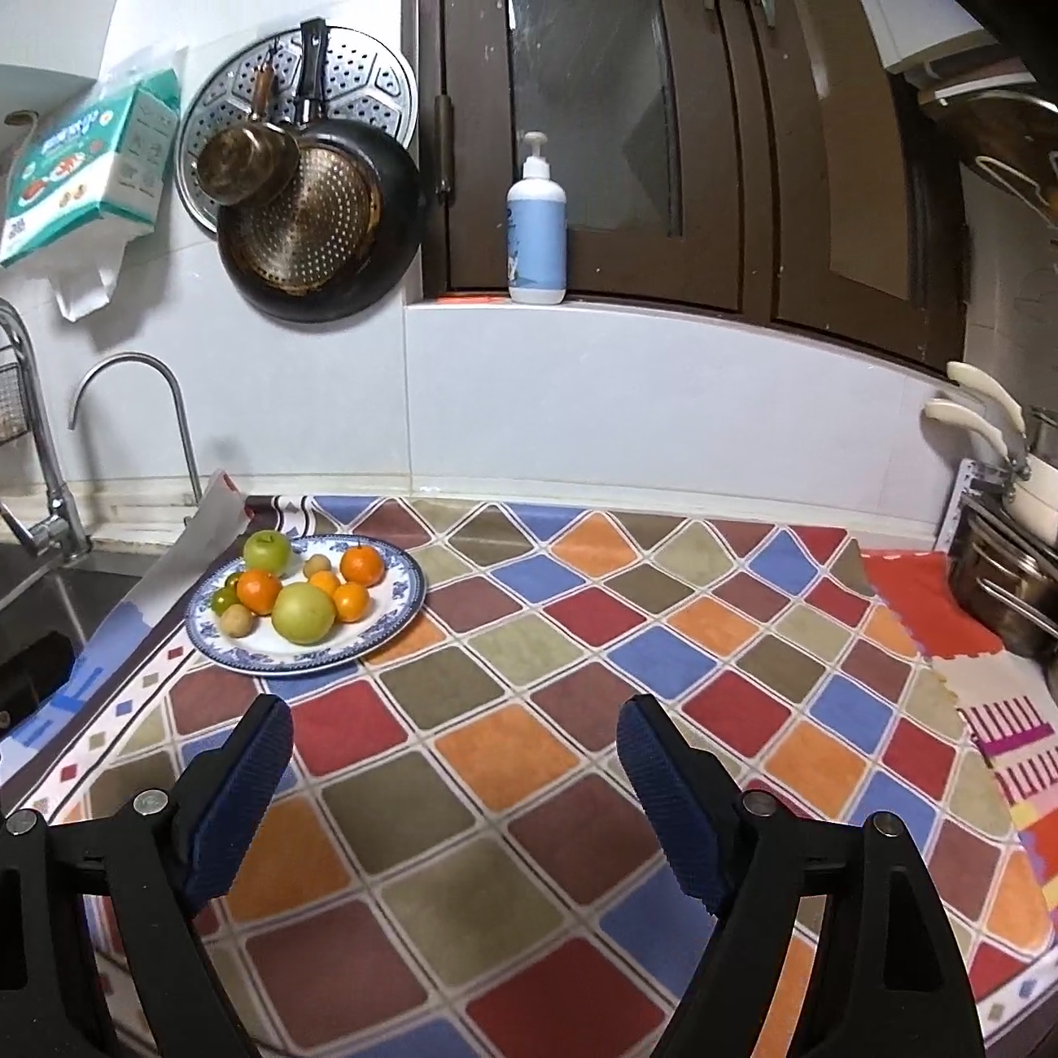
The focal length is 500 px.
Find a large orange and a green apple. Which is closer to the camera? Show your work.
Large orange: at (364, 567), depth ≈ 44.8 cm
Green apple: at (305, 611), depth ≈ 36.8 cm
Comparison: 36.8 < 44.8
Answer: green apple
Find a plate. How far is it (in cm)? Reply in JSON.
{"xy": [264, 652], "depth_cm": 37.4}
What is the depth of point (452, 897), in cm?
21.1
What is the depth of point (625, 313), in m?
0.430
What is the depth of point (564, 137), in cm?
40.0
